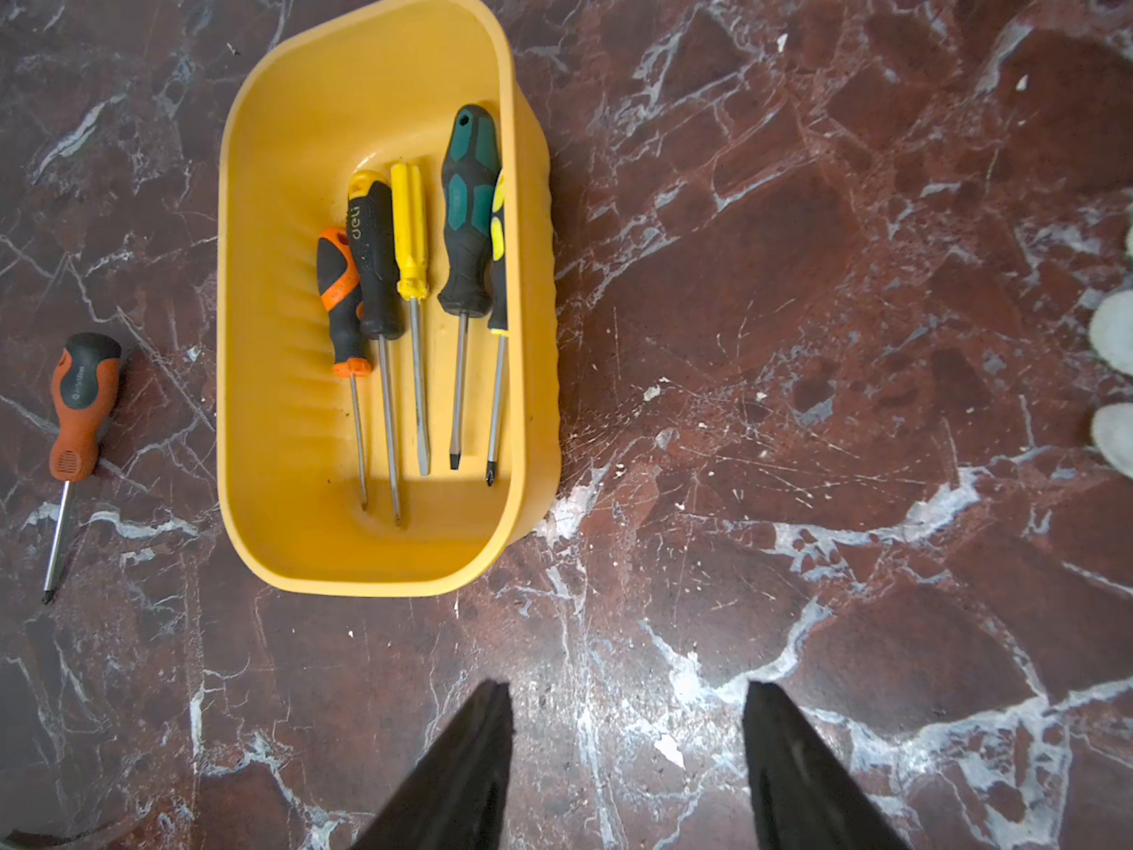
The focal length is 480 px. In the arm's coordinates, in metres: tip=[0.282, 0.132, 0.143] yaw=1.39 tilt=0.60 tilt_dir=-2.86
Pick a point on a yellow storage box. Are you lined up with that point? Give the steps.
Yellow storage box: pixel (355, 95)
Where the gripper would land if lowered straight down: (715, 562)
Offset right in the picture ≈ -0.182 m
Offset up in the picture ≈ 0.225 m
Picture right, in the arm's axes = (cos(yaw), sin(yaw)) = (cos(1.39), sin(1.39)) = (0.180, 0.984)
Picture up, in the arm's axes = (-sin(yaw), cos(yaw)) = (-0.984, 0.180)
Move = offset right × picture right + offset up × picture up = -0.182 × (0.180, 0.984) + 0.225 × (-0.984, 0.180) = (-0.254, -0.139) m
New position = tip + move = (0.282, 0.132) + (-0.254, -0.139) = (0.028, -0.007) m
Length of the move = √((-0.254)² + (-0.139)²) = 0.290 m
Lined up (within 0.02 m)? 0.290 ≥ 0.02, so no
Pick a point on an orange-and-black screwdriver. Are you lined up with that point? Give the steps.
Orange-and-black screwdriver: pixel (336, 270)
Where the gripper would land if lowered straight down: (715, 562)
Offset right in the picture ≈ -0.205 m
Offset up in the picture ≈ 0.143 m
Picture right, in the arm's axes = (cos(yaw), sin(yaw)) = (cos(1.39), sin(1.39)) = (0.180, 0.984)
Picture up, in the arm's axes = (-sin(yaw), cos(yaw)) = (-0.984, 0.180)
Move = offset right × picture right + offset up × picture up = -0.205 × (0.180, 0.984) + 0.143 × (-0.984, 0.180) = (-0.178, -0.176) m
New position = tip + move = (0.282, 0.132) + (-0.178, -0.176) = (0.104, -0.044) m
Length of the move = √((-0.178)² + (-0.176)²) = 0.250 m
Lined up (within 0.02 m)? 0.250 ≥ 0.02, so no
